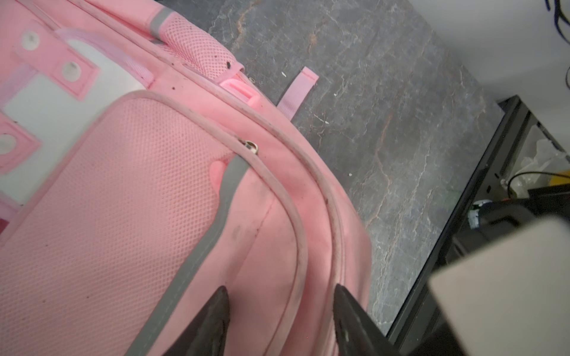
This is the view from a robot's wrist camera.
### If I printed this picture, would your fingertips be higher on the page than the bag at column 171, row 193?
No.

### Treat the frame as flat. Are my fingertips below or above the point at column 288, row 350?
Above.

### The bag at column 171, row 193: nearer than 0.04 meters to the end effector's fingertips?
No.

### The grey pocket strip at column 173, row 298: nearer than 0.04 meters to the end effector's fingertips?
No.

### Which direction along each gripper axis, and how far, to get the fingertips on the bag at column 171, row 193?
Left: 0.063 meters, up: 0.030 meters and forward: 0.039 meters.

